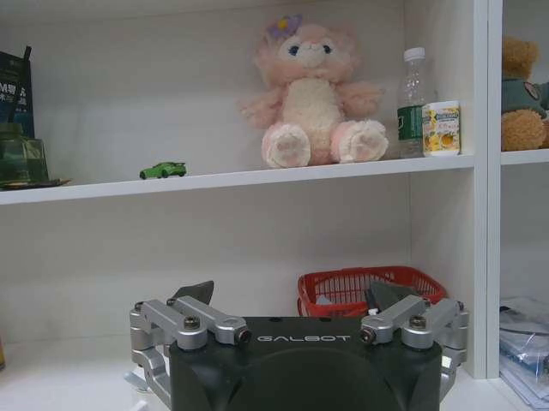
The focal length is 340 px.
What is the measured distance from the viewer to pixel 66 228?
2.386 ft

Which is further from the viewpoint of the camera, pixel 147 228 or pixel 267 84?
pixel 147 228

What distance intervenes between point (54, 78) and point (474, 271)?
849 mm

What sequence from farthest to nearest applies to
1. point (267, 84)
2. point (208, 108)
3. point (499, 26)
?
point (208, 108), point (267, 84), point (499, 26)

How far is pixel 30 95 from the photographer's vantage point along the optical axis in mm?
683

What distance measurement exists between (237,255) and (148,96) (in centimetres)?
37.9

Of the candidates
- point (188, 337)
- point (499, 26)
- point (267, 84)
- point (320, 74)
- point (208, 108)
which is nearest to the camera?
point (188, 337)

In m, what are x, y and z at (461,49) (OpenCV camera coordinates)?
(0.267, -0.233, 0.481)

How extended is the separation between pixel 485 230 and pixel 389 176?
10.14 inches

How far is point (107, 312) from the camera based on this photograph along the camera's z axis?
75.3cm

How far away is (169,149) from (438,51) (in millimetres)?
527

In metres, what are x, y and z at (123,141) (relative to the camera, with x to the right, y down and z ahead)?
(-0.318, -0.144, 0.702)

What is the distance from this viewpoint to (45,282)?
744 mm

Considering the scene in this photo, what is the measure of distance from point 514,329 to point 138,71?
83.5 centimetres

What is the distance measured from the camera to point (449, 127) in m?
0.495

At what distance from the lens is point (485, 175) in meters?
0.475

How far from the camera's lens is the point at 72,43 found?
67.4 centimetres

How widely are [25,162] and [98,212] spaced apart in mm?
176

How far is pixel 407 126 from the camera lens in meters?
0.561

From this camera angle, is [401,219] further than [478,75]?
Yes

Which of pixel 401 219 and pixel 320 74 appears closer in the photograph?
pixel 320 74

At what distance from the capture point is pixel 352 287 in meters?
0.731

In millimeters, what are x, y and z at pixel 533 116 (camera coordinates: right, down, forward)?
(365, -134, 477)
